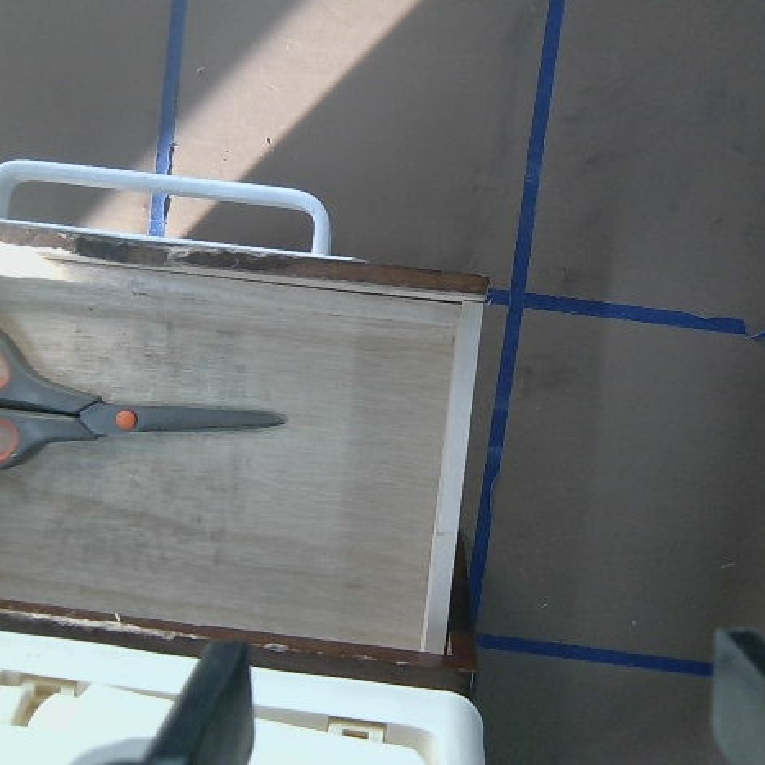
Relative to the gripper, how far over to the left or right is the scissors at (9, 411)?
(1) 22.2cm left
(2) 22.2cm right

(1)

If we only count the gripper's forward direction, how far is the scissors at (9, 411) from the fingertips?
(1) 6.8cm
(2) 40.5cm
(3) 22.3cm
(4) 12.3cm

(3)

